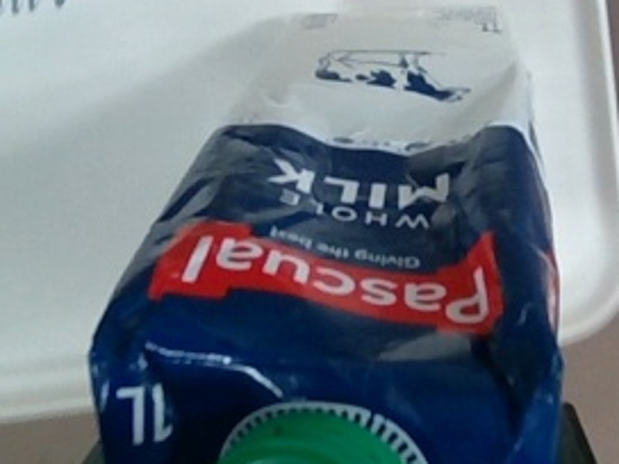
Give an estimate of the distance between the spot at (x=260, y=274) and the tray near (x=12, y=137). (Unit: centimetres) 25.1 cm.
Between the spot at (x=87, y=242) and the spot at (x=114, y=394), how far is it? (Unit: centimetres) 25.6 cm.
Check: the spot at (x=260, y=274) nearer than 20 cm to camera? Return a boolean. True
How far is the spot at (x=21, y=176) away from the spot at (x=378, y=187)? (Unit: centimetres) 24.1 cm.
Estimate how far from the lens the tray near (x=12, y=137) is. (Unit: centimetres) 35.1 cm.
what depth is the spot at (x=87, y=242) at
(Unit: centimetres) 36.9 cm.
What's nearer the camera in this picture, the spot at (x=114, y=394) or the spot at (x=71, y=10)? The spot at (x=114, y=394).
